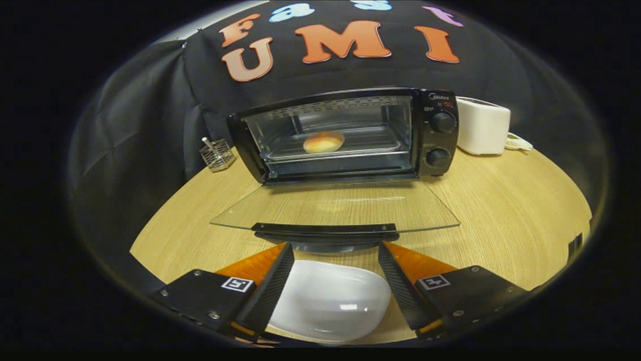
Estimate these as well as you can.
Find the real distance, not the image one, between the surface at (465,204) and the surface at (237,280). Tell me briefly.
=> Approximately 30.8cm.
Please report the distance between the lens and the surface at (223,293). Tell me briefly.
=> Roughly 6.5cm.
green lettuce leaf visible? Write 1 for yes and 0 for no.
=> 0
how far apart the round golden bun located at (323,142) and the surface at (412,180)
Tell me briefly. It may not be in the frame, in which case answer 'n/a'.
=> ~17.4cm
